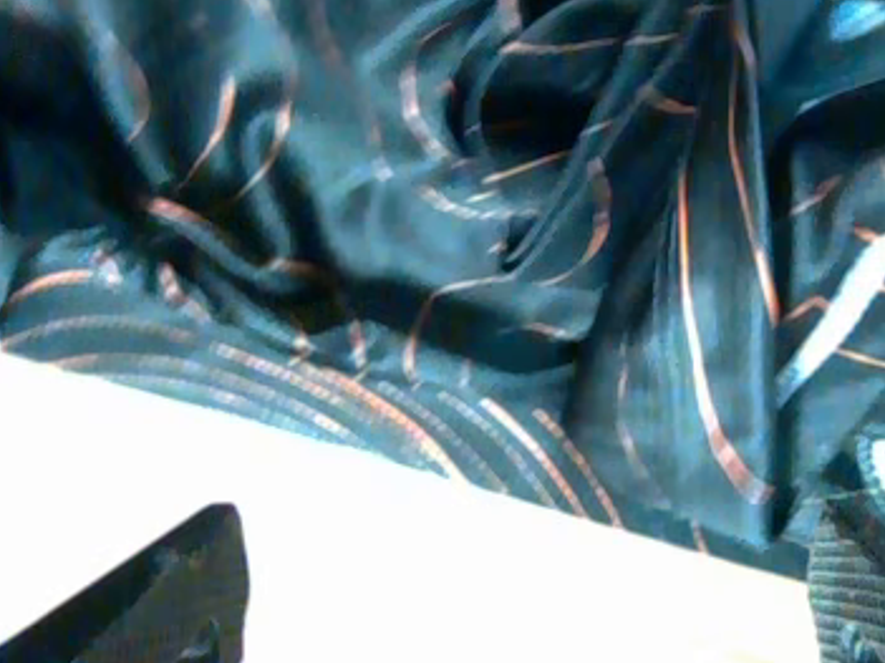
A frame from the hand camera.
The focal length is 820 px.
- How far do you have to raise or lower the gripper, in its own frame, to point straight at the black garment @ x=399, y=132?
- 1.2 inches up
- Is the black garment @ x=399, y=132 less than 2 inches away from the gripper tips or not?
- no
